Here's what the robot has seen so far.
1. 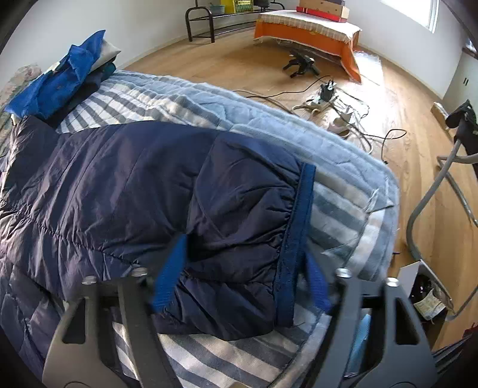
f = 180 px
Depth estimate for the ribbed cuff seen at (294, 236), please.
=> 9.7 centimetres
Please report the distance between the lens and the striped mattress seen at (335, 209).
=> 12.9 centimetres
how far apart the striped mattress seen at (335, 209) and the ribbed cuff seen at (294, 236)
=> 5.5 centimetres
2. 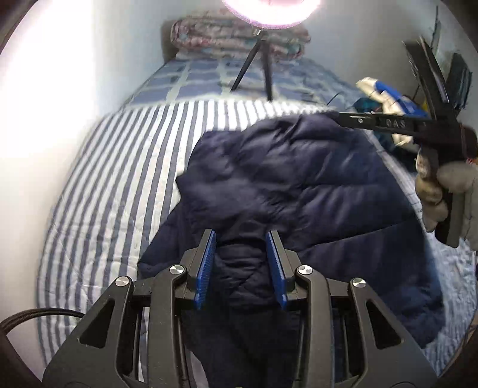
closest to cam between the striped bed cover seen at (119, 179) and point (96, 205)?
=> point (96, 205)
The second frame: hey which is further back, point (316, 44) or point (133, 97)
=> point (316, 44)
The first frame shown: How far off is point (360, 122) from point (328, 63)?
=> 69.5 centimetres
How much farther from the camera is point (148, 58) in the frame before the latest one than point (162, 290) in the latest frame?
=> 116.6 centimetres
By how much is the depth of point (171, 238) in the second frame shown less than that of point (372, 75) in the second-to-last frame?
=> 83.4 centimetres
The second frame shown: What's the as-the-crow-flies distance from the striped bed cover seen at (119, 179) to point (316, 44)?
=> 161.0 centimetres
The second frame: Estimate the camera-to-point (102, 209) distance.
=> 19.7 centimetres
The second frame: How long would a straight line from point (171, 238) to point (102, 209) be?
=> 12.5 centimetres
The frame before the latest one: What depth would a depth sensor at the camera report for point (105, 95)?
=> 25.7 centimetres
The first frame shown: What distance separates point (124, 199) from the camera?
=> 11.8 centimetres
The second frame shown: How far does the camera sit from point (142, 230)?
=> 19.1 centimetres
